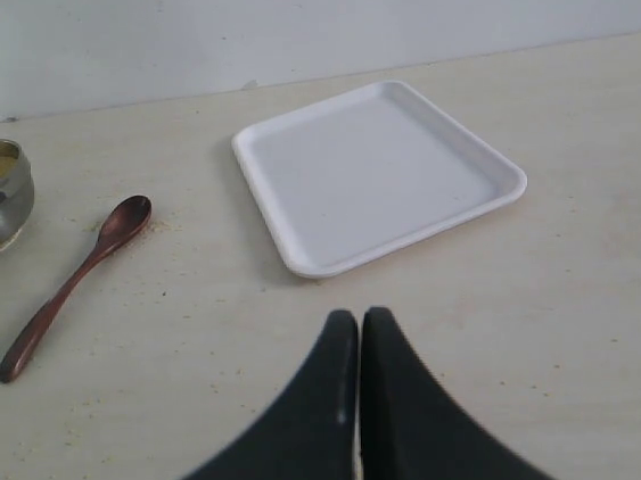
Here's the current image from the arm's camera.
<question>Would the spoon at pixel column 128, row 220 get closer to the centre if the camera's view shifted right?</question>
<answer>no</answer>
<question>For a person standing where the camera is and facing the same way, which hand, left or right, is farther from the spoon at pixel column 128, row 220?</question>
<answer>right</answer>
